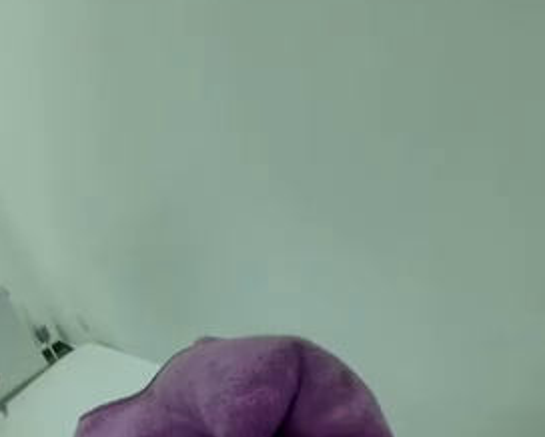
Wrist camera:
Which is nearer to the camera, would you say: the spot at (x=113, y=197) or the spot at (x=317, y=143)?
the spot at (x=317, y=143)
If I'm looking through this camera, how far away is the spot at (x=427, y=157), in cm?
27.4 centimeters
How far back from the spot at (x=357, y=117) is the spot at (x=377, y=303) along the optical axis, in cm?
4.6 centimeters
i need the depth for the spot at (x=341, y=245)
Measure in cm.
35.6 centimeters
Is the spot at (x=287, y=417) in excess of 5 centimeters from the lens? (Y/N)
Y
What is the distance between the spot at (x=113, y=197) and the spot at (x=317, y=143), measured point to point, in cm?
51.5 centimeters
